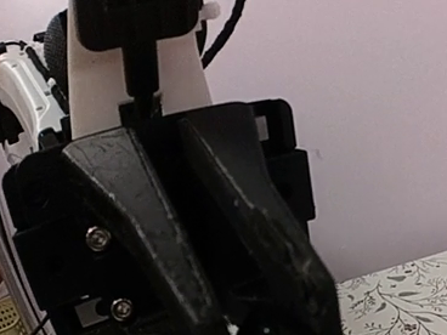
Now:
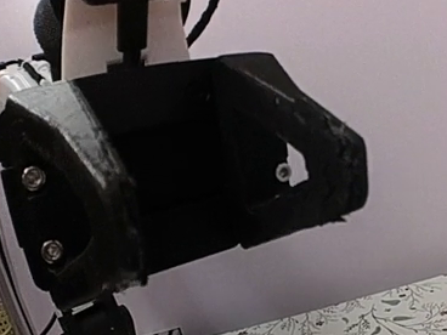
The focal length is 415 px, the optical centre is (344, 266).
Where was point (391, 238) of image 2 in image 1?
[396, 214]
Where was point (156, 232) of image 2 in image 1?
moved
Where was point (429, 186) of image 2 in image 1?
[432, 161]
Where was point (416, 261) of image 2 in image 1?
[421, 237]
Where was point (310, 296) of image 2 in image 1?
hidden
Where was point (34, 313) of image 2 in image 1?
hidden
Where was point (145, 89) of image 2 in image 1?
moved
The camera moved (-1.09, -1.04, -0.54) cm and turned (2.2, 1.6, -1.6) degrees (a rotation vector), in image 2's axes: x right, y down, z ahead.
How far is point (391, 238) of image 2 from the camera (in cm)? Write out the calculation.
Match in image 1: (396, 214)
Lens distortion: small
Without the rotation = (396, 214) rotated by (-2.2, -1.6, 1.6) degrees = (385, 232)
Parallax in x = 385 − 391 = -6 px, too small to triangulate
Depth by eye ≈ 72.0 cm
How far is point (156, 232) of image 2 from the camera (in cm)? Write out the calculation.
Match in image 1: it moved, so can't triangulate
Depth by eye ≈ 12.6 cm
